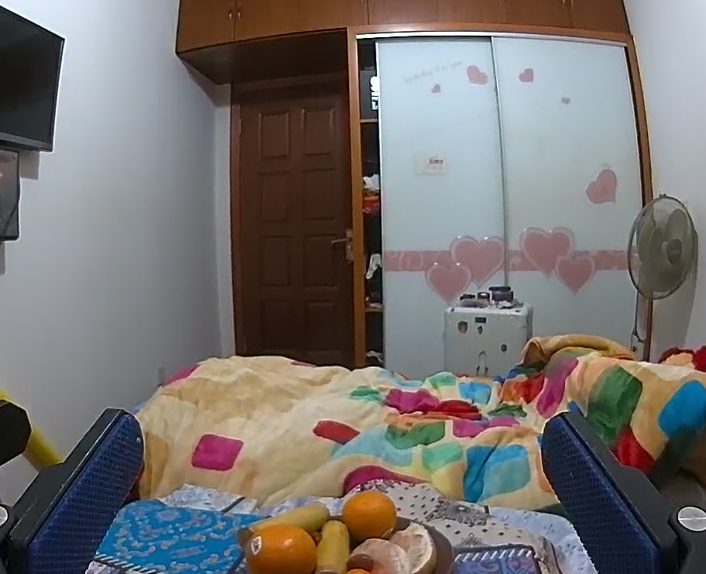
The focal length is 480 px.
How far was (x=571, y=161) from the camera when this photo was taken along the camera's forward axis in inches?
86.32

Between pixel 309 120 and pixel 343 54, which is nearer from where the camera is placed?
pixel 343 54

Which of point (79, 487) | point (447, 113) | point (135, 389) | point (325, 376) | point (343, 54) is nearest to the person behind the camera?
point (79, 487)

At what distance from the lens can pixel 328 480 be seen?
2.392ft

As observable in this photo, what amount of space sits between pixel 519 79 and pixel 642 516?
2.536 m

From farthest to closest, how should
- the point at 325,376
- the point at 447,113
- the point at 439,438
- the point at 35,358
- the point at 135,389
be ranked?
the point at 447,113
the point at 135,389
the point at 35,358
the point at 325,376
the point at 439,438

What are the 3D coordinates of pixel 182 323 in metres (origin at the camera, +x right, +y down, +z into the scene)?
(-0.979, 0.210, 2.628)

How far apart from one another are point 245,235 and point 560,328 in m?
2.035

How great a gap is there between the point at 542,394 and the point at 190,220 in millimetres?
2282

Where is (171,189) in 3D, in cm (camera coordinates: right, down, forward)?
(-101.0, -54.5, 250.2)

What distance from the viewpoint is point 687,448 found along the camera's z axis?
0.611m

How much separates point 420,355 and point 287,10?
6.523ft

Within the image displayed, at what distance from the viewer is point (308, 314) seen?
10.026 feet

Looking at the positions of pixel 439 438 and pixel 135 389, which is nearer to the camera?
pixel 439 438

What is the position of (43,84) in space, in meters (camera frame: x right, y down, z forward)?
(-1.071, -0.707, 1.303)

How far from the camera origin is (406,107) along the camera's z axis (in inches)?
91.65

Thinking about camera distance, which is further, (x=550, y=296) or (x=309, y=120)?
(x=309, y=120)

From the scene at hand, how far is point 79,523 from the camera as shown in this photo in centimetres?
8.1

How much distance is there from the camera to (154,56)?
2.197 metres

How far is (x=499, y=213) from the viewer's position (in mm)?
2280

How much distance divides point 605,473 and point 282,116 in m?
3.192

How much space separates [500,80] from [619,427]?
1994mm

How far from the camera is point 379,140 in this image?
2.367 meters
